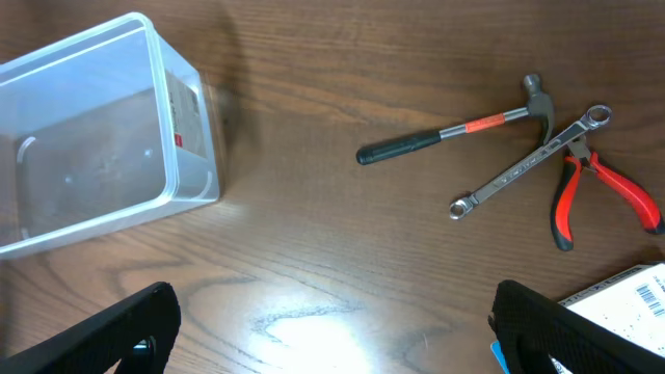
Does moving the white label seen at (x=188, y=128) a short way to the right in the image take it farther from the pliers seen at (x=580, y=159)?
no

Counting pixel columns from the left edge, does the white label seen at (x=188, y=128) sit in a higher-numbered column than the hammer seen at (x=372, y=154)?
no

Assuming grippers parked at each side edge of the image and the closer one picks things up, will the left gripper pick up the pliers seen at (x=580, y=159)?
no

